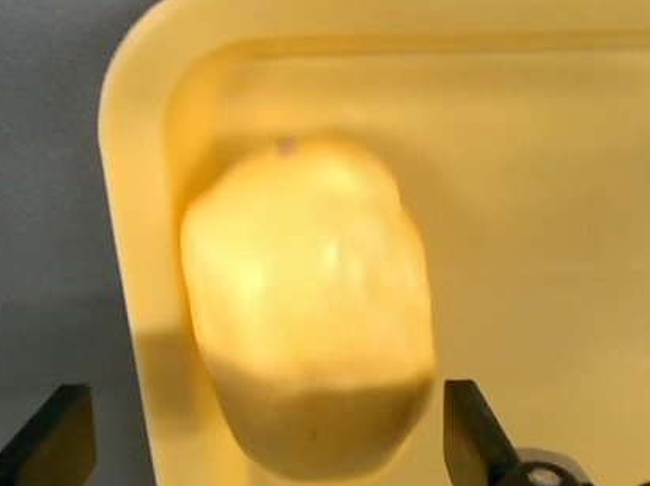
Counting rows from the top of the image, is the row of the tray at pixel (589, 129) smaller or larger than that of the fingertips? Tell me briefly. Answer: The row number is smaller for the tray at pixel (589, 129).
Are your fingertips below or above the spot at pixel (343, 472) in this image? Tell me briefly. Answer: In the image, the fingertips are above the spot at pixel (343, 472).
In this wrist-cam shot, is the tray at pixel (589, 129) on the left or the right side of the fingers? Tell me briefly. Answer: In this image, the tray at pixel (589, 129) sits on the gripper's right.
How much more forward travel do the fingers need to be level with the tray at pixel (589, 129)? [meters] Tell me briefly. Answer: The approach depth from the fingertips to the tray at pixel (589, 129) is about 0.015 meters.
